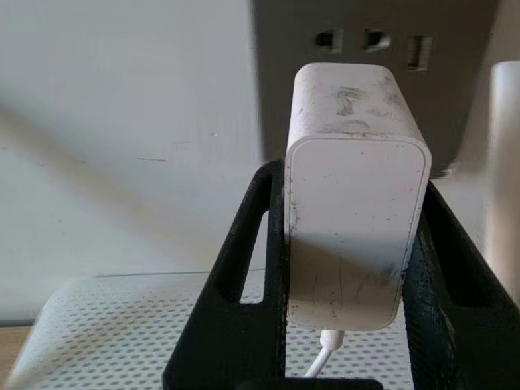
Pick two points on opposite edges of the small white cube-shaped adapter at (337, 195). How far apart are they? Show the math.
True size ≈ 3.0 cm
Endpoints: (285, 193), (422, 200)
Size in pixels = sqrt((422 - 285)^2 + (200 - 193)^2) = 137 px
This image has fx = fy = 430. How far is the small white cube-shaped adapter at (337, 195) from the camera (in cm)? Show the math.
Distance from the camera = focal length * true size / size in pixels = 430 * 3.0 / 137 = 9.4 cm
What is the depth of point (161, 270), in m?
0.252
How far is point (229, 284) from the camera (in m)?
0.085
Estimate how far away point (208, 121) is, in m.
0.190
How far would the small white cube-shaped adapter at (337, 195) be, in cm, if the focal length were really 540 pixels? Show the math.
Distance from the camera = focal length * true size / size in pixels = 540 * 3.0 / 137 = 11.8 cm
